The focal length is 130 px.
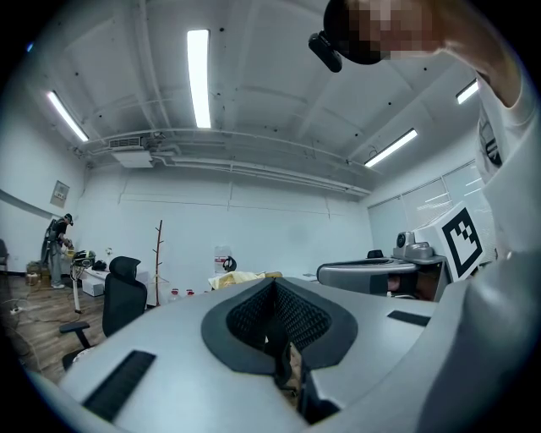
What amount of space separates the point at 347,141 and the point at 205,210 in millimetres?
3640

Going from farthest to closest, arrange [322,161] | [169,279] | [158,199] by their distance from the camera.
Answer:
[322,161] → [158,199] → [169,279]

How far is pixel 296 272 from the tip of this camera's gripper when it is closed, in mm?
2672

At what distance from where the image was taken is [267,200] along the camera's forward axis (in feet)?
9.149

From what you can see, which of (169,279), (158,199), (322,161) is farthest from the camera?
(322,161)

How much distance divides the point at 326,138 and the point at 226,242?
325.9 centimetres

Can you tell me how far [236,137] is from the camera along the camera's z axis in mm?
2430

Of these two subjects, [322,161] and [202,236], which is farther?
[322,161]

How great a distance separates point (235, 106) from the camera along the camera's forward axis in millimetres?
1903

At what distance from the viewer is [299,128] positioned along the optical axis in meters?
2.354

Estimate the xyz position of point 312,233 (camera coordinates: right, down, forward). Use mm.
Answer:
(933, 434, 2821)

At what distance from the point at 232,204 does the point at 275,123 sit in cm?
195.2

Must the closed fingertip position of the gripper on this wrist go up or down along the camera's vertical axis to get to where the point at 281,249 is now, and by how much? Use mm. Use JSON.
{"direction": "down", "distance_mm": 662}

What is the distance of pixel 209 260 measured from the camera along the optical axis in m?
2.106

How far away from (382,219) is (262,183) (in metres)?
3.264

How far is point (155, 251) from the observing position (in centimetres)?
177.4

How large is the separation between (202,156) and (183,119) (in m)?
0.886

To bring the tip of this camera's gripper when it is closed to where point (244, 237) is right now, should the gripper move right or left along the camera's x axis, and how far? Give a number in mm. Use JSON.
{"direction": "left", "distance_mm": 528}

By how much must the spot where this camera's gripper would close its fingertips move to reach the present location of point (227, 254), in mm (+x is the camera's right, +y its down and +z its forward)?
(-764, 627, 1979)

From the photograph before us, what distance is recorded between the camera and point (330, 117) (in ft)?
7.006

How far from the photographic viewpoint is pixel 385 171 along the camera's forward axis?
2.628 metres

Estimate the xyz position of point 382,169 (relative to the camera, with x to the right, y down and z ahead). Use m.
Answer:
(3.023, -1.238, 2.718)

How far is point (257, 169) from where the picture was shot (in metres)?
2.367

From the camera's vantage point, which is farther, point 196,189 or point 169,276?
point 196,189

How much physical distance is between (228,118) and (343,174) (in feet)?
10.790

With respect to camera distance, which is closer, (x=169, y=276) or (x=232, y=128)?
(x=169, y=276)

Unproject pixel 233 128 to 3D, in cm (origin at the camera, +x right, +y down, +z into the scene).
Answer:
(-77.5, -178.3, 226.5)
